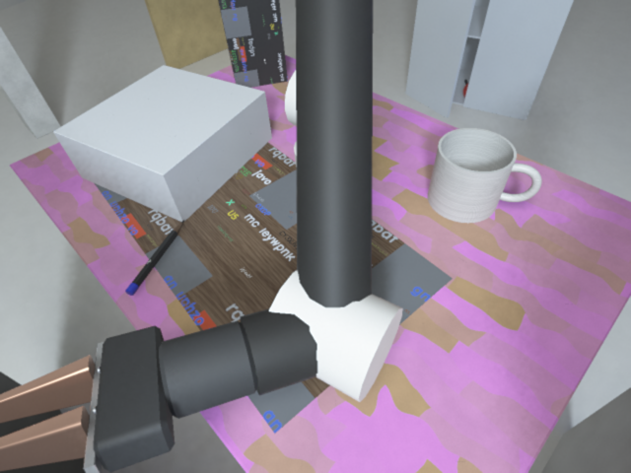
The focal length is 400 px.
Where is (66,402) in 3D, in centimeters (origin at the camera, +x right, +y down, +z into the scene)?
(-17.5, 11.7, 28.0)

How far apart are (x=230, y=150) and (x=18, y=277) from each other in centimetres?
111.1

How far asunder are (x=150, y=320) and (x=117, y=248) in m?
0.12

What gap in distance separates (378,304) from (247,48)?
0.57 meters

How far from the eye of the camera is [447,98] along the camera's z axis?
167.3 centimetres

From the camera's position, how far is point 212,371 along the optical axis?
0.879 ft

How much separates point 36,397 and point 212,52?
2314 mm

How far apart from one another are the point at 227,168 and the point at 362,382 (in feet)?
1.24

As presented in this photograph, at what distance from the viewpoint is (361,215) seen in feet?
0.97

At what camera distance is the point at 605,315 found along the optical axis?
401mm

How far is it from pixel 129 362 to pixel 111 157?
1.001 feet

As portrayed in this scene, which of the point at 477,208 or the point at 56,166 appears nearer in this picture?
the point at 477,208

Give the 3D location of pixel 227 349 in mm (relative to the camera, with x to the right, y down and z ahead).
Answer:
(-61, 78, 275)

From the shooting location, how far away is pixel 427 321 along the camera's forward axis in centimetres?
40.6

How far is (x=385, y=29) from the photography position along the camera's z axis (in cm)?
238.0

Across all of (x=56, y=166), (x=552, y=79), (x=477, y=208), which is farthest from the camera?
(x=552, y=79)

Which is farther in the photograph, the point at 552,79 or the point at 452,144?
the point at 552,79

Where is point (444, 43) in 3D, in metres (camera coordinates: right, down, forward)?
(0.505, -0.756, 1.563)

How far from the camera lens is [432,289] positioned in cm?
43.1

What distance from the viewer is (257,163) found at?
23.27 inches

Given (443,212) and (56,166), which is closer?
(443,212)

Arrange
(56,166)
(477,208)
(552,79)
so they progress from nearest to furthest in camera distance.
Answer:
(477,208) → (56,166) → (552,79)

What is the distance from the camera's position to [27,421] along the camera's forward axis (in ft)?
2.47
